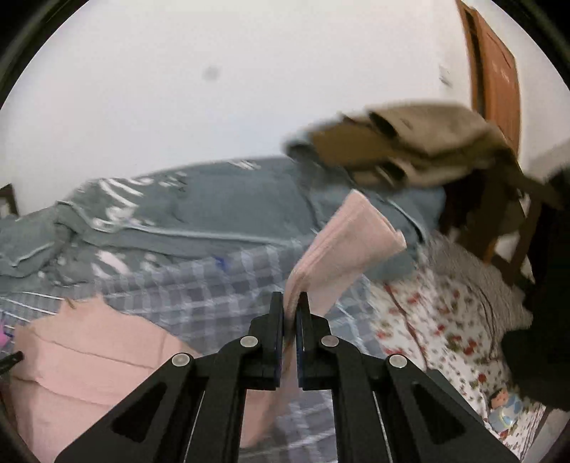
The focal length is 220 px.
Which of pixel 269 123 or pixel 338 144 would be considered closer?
pixel 338 144

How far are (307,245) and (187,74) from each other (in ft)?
2.189

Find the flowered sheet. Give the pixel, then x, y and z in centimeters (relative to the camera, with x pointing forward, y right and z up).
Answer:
(445, 313), at (33.0, 29.8, -13.5)

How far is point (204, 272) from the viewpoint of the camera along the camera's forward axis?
0.342m

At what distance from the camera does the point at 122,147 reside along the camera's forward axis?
1.793 feet

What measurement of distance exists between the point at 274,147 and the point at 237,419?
2.405ft

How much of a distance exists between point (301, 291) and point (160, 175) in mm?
581

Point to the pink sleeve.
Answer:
(342, 246)

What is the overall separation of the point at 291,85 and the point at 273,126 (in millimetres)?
163

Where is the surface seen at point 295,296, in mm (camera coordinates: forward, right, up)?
(110, 3, -27)

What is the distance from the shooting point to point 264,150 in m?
0.677

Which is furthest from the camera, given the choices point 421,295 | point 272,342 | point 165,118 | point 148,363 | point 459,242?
point 165,118

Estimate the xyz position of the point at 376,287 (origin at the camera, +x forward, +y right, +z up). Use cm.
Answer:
(41.4, 17.4, -9.0)

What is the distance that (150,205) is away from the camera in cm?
40.6

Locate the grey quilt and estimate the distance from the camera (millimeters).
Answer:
(199, 206), 409 millimeters

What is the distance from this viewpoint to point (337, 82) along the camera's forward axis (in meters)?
0.608

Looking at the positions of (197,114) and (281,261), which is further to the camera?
(197,114)

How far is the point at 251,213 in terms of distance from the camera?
40.6 cm

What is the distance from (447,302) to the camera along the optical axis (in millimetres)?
351

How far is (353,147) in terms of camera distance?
1.110 feet
